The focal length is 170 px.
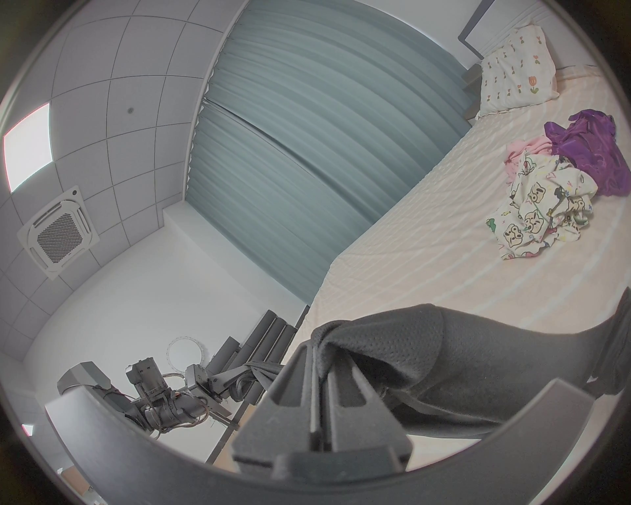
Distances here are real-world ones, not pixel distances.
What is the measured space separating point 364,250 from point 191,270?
101.93 inches

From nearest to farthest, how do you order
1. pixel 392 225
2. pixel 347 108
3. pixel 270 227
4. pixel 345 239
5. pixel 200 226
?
pixel 392 225 < pixel 347 108 < pixel 345 239 < pixel 270 227 < pixel 200 226

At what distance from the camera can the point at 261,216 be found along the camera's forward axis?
2.116m

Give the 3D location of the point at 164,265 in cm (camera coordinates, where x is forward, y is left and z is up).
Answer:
(211.0, 235.0, -18.9)

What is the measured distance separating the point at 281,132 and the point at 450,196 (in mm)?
1570

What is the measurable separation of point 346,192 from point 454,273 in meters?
1.381

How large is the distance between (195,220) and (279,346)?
7.782ft

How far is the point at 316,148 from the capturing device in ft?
4.721

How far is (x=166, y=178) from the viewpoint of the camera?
188.2cm

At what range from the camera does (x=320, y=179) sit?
1582 mm

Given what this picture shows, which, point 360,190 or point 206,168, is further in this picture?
point 206,168

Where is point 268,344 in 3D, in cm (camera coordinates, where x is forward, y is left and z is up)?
(208.5, 62.0, -122.7)

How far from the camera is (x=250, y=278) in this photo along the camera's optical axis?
248.7 cm

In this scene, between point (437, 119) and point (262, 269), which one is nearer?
point (437, 119)

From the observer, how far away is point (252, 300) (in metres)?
2.415

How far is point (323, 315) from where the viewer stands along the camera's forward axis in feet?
2.921

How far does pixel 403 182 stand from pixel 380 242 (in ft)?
2.624

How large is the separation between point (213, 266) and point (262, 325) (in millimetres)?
1150

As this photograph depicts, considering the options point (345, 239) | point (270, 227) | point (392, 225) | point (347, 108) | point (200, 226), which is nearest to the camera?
point (392, 225)

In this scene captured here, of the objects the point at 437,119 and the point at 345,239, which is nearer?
the point at 437,119

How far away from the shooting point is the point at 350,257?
123.1cm

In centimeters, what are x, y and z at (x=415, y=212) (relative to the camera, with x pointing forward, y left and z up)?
(77.2, -50.9, 20.5)

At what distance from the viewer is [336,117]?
48.26 inches
